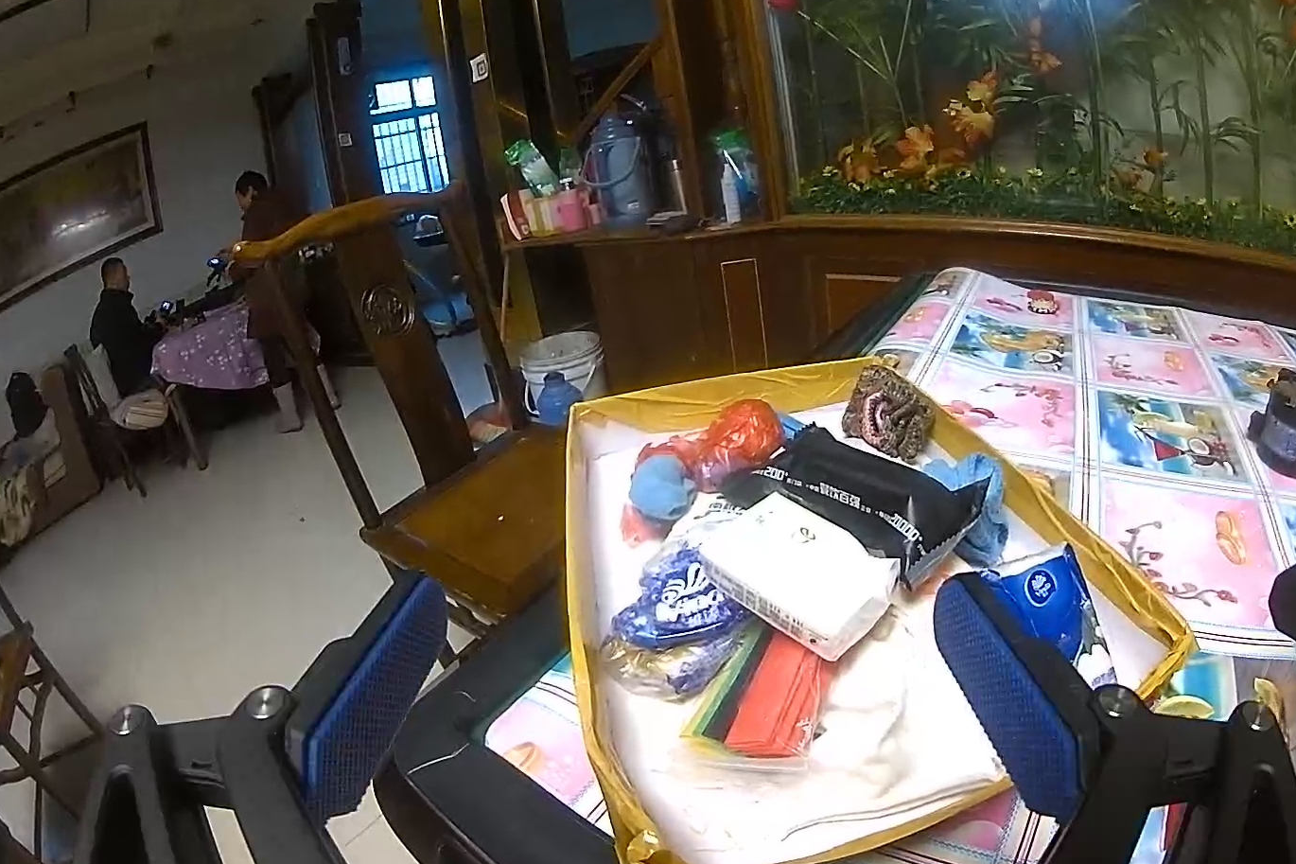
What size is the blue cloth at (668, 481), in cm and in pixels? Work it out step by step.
Actual size ≈ 3.5 cm
Edges: (639, 511), (684, 466)
Apparent size = √((684 - 639)² + (511 - 466)²) = 64 px
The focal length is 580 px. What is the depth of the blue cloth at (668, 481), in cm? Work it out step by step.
Distance = focal length · actual size / apparent size = 580 · 3.5 / 64 = 31.7 cm
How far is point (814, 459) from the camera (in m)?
0.283
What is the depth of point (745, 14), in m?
1.355
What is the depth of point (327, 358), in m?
3.449
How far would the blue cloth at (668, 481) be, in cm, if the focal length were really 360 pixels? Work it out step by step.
Distance = focal length · actual size / apparent size = 360 · 3.5 / 64 = 19.7 cm
